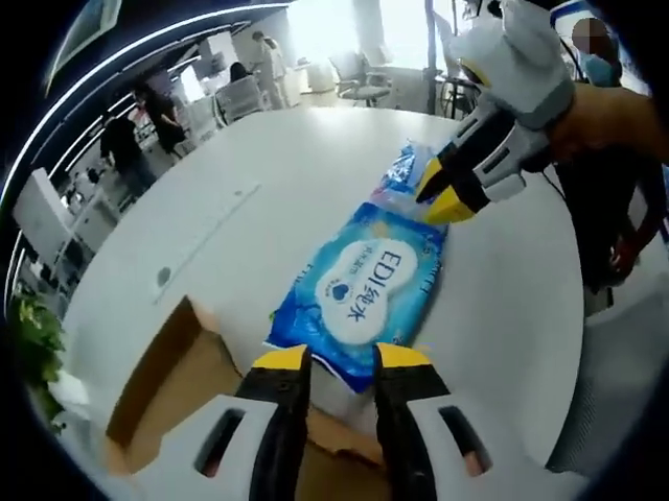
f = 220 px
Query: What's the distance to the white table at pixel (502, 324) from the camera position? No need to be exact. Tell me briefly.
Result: 17cm from the camera.
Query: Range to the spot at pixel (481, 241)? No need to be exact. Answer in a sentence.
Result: It's 24cm away.
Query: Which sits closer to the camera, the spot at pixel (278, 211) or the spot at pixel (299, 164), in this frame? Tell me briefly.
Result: The spot at pixel (278, 211), I think.
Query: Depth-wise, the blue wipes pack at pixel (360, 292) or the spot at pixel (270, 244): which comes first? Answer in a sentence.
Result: The blue wipes pack at pixel (360, 292) is in front.
